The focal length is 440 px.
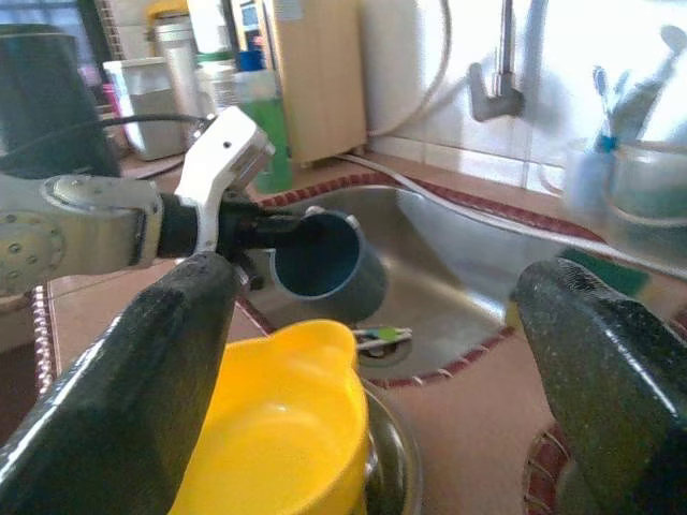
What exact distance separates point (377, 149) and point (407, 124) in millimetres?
90

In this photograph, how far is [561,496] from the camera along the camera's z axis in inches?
8.42

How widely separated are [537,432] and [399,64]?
23.22 inches

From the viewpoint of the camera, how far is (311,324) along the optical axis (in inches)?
9.34

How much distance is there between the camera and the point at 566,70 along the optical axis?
475 millimetres

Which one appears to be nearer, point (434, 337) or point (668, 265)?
point (668, 265)

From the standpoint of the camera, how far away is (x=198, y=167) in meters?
0.296

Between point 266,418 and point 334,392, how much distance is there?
3.9 cm

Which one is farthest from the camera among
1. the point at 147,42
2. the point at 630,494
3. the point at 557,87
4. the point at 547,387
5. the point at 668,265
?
the point at 147,42

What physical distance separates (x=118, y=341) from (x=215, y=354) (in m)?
0.026

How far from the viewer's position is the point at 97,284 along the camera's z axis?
0.445m

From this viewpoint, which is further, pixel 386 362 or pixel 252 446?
pixel 386 362

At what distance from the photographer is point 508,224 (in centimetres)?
48.4

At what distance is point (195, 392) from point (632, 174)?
0.389 meters

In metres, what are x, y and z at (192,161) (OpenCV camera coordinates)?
(-0.107, -0.063, 0.303)

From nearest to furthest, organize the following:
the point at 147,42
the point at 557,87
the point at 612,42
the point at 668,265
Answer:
1. the point at 668,265
2. the point at 612,42
3. the point at 557,87
4. the point at 147,42

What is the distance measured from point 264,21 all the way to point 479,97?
342 millimetres

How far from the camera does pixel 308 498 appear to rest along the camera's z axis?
5.73 inches

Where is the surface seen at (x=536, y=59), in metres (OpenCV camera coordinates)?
(0.223, -0.223, 0.499)

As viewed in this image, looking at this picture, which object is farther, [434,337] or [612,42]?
[434,337]

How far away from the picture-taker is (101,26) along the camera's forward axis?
98.9cm

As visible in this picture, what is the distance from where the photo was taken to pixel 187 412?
0.239 feet

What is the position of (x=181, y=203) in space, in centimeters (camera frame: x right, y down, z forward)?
(-11.0, -3.2, 29.0)
